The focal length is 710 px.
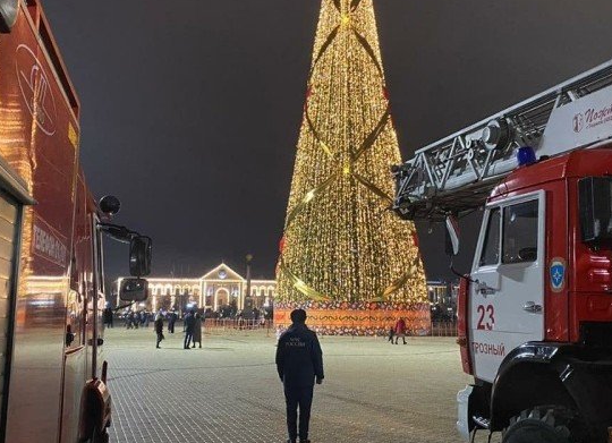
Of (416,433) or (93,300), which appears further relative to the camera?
(416,433)

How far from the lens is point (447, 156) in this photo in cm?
976

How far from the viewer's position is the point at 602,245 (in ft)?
15.6

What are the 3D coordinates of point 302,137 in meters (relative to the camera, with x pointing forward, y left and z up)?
(33.87, 0.19, 4.00)

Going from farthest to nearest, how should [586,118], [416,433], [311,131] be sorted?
[311,131] > [416,433] > [586,118]

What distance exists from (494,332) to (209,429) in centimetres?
512

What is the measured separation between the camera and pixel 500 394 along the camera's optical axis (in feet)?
17.5

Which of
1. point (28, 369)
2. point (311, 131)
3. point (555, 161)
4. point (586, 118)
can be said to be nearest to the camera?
point (28, 369)

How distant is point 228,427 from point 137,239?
4.39 meters

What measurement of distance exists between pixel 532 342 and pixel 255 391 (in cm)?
940

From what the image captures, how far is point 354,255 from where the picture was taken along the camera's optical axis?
3351 centimetres

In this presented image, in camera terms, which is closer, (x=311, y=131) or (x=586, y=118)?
(x=586, y=118)

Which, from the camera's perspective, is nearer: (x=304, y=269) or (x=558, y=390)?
(x=558, y=390)

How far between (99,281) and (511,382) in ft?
11.8

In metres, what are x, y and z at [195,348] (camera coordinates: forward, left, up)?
(26.25, 4.04, -4.63)

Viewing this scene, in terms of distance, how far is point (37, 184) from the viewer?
9.77ft

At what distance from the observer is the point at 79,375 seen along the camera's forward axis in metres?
4.93

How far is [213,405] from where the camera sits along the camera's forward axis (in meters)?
11.8

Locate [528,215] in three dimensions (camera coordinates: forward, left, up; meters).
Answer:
(5.41, -1.69, 0.04)

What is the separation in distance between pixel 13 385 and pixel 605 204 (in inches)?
144

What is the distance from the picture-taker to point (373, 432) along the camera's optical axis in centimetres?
944

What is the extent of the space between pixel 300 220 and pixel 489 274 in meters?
27.7

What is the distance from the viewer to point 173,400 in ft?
40.8
